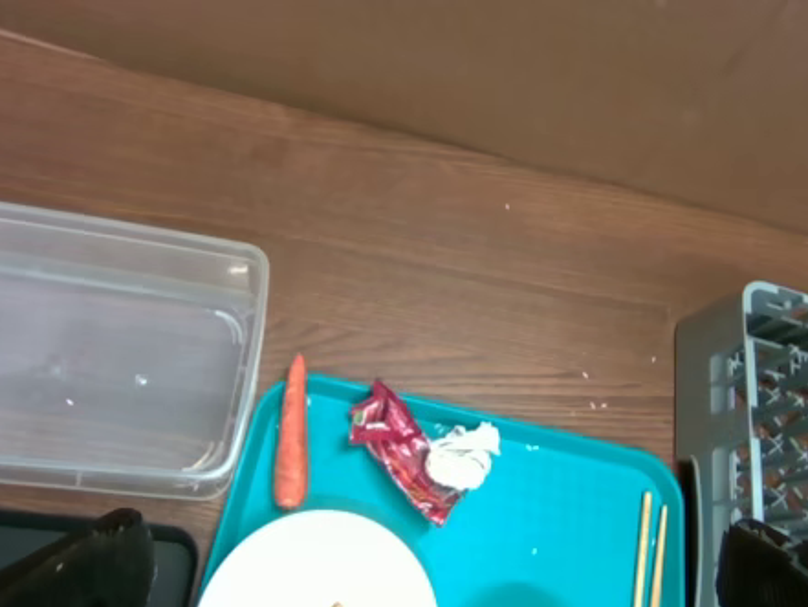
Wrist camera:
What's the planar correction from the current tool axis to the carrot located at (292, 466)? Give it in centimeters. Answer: left: 11.9, down: 23.9
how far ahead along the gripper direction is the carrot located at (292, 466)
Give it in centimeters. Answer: 31.6
